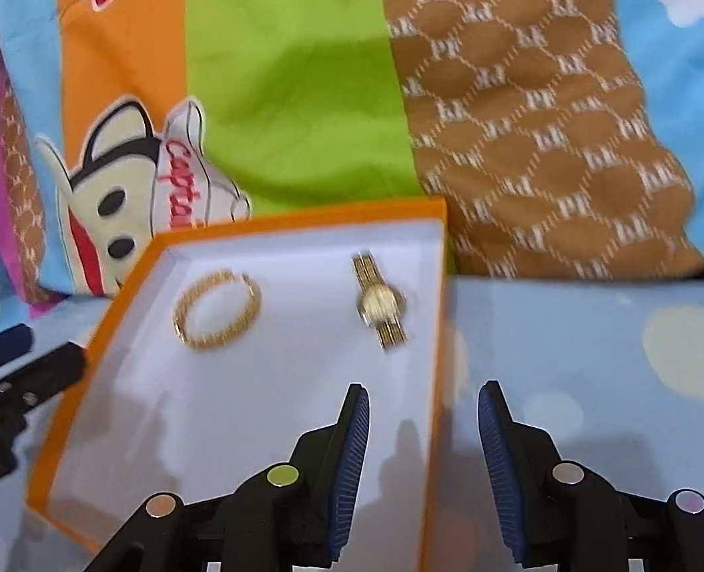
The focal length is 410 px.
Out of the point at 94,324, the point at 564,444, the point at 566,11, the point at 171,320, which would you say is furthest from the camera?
the point at 94,324

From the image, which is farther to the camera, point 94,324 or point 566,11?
point 94,324

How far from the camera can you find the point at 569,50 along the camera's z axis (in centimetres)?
18.9

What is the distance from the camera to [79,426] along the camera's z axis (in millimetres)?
195

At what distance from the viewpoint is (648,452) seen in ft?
0.393

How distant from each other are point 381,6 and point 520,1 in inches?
3.26

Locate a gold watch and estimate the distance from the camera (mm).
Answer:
[382,308], 204 mm

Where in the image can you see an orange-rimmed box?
(430, 381)

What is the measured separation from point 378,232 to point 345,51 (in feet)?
0.369

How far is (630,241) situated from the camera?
0.164 m

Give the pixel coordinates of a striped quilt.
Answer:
(287, 47)

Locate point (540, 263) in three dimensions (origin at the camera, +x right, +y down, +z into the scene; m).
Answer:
(0.094, -0.012, 0.192)

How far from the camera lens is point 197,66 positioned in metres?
0.248

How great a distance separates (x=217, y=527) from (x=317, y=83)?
237 millimetres

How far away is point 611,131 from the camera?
6.77 inches

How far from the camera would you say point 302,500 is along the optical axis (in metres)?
0.075

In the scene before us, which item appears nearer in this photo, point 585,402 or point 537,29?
point 585,402

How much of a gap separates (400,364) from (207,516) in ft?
0.394

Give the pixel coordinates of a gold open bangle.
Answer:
[217,310]

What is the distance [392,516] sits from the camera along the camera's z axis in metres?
0.138

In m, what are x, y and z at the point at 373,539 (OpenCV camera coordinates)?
(0.005, 0.094, 0.134)
